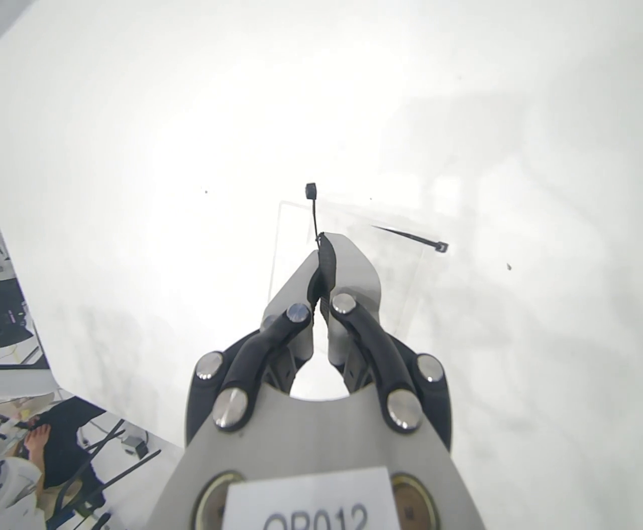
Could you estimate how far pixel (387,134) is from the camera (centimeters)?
14 cm

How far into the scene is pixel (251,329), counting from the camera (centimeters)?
23 cm

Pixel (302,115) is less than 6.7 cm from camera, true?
Nope

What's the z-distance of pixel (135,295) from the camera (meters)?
0.30 m

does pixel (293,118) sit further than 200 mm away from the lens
Nope

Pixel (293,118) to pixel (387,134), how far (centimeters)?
7 cm

